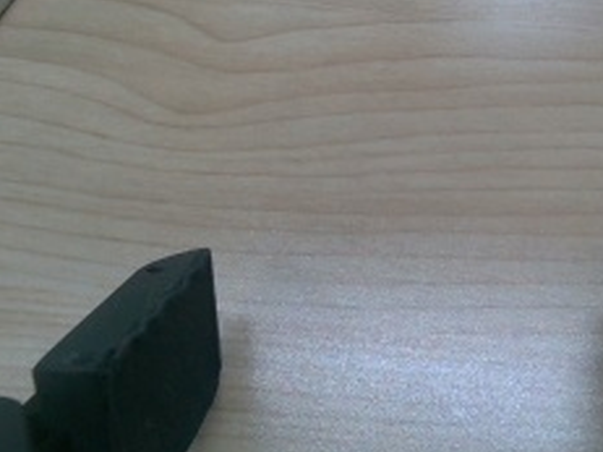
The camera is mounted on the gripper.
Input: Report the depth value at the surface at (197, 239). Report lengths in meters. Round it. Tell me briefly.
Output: The distance between the lens and the surface at (197, 239) is 0.12 m.
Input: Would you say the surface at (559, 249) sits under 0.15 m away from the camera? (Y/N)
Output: Y
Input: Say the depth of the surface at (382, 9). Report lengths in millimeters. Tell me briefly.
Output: In this image, the depth of the surface at (382, 9) is roughly 153 mm.
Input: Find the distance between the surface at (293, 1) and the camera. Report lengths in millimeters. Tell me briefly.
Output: The surface at (293, 1) has a depth from the camera of 159 mm.
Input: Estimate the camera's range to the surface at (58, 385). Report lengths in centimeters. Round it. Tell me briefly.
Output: From the lens, the surface at (58, 385) is about 6 cm away.
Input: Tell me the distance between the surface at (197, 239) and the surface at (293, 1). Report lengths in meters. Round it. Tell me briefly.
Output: Between the surface at (197, 239) and the surface at (293, 1), the distance is 0.08 m.
